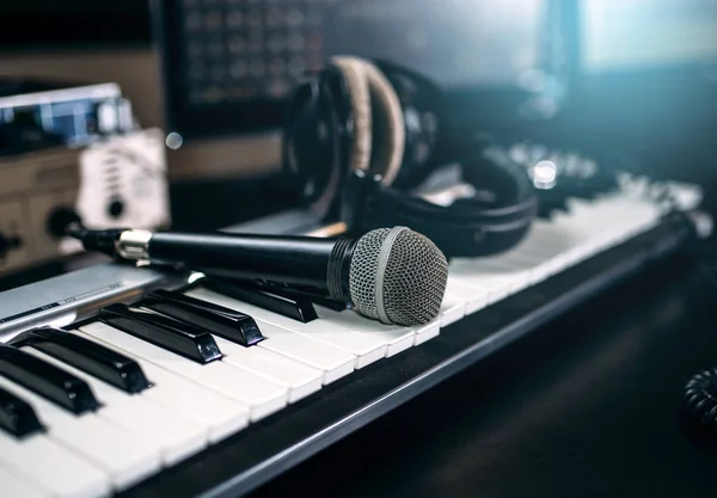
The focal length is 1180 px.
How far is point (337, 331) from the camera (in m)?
0.582
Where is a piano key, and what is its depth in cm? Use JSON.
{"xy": [302, 349], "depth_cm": 55.8}
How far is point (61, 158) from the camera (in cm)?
77.4
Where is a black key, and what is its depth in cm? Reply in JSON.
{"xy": [86, 357], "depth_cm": 53.1}
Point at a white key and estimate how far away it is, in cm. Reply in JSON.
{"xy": [202, 374], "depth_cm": 53.1}
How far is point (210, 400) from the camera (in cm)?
50.6
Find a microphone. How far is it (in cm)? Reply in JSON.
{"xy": [305, 263], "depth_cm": 59.9}
